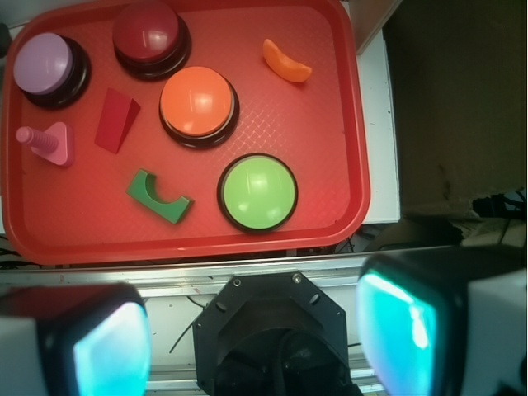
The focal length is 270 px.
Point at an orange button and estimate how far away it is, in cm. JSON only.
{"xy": [199, 106], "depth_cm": 28.0}
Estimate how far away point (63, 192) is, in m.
0.312
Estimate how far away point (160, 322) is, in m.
0.309
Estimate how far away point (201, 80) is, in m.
0.279
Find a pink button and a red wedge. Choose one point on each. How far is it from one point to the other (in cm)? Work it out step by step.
Pink button: at (49, 68), depth ≈ 27.9 cm
Red wedge: at (114, 121), depth ≈ 30.8 cm
Offset in the image plane ≈ 8.6 cm
Depth offset = 30.8 − 27.9 = 2.9 cm
Distance = √(offset in the image plane² + depth offset²) = √(8.6² + 2.9²) = 9.1 cm
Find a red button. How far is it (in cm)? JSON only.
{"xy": [150, 35], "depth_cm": 28.2}
